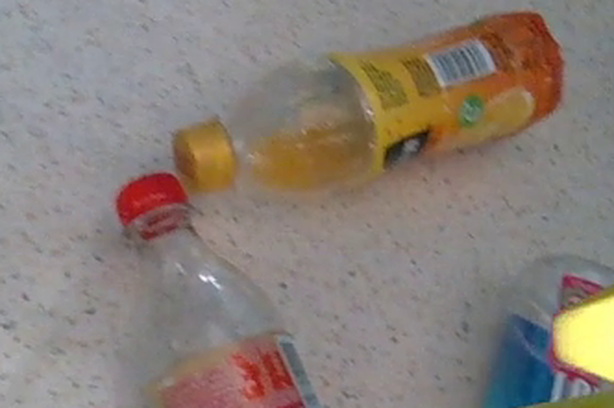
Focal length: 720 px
- I'm about to grab the orange-and-yellow bottle. How wide is it?
- Approx. 2.1 in
- distance camera the orange-and-yellow bottle
- Approx. 12.5 in
